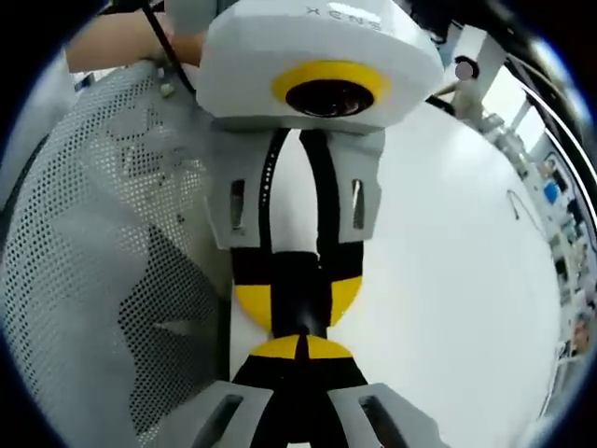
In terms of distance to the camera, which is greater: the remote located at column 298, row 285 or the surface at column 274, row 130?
the remote located at column 298, row 285
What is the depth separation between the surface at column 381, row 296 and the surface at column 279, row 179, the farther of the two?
0.041 m
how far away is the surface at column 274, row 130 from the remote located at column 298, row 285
0.094 m
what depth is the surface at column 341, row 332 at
0.141 m
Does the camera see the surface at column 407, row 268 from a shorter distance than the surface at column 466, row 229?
yes
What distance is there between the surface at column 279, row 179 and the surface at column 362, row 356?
0.184 m
